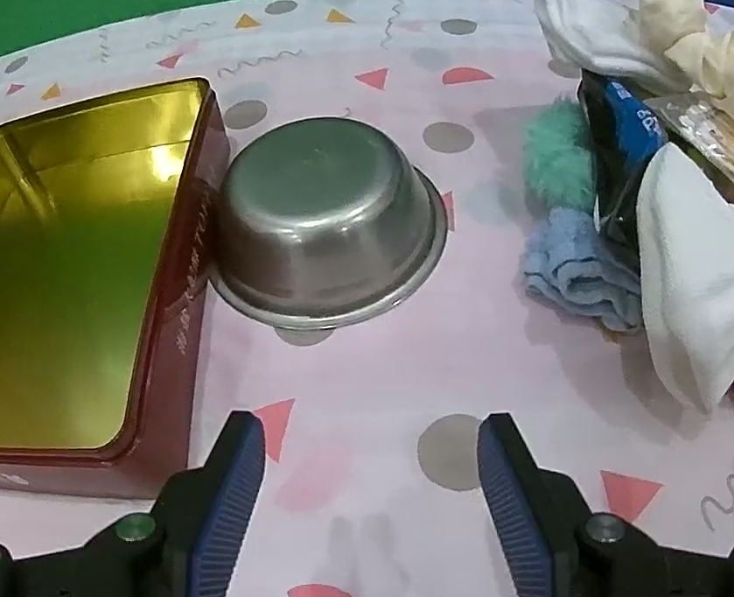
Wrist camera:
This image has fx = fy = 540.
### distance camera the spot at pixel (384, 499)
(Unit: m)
0.196 m

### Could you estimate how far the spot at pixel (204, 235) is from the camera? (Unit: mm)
263 mm

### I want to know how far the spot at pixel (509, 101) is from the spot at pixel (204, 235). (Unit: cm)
22.3 cm

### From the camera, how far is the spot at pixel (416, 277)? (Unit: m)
0.258 m

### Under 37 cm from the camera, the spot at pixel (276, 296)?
yes

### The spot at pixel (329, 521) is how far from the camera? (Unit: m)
0.192 m

